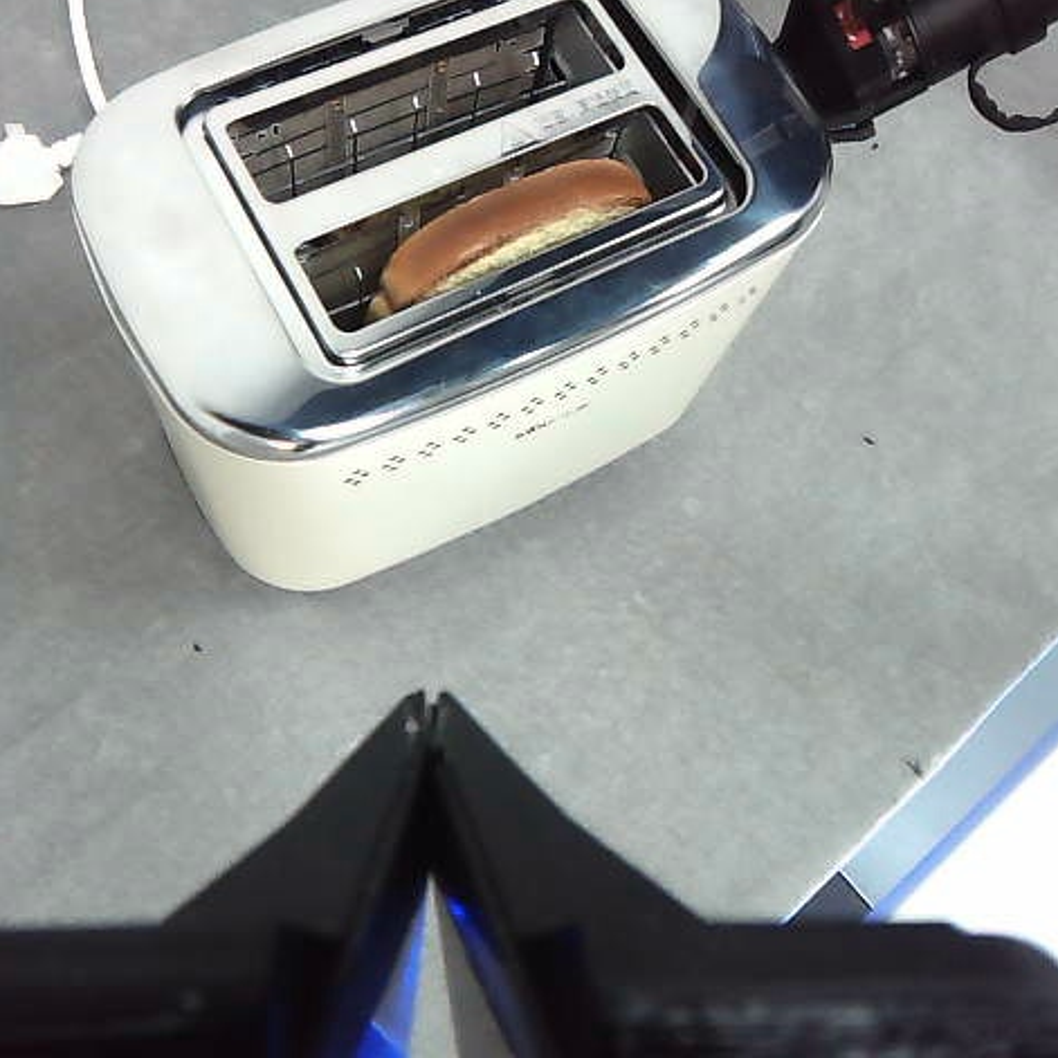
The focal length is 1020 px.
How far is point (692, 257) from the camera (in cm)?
33.6
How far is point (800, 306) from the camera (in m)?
0.548
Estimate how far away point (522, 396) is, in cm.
34.2
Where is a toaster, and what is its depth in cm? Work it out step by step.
Pixel: (457, 441)
Endpoints: (143, 381), (793, 84)
Size in the image = √((793 − 143)² + (381 − 84)²) = 715 px
True size ≈ 25.0 cm
Depth = focal length × true size / size in the image = 1020 × 25.0 / 715 = 35.7 cm
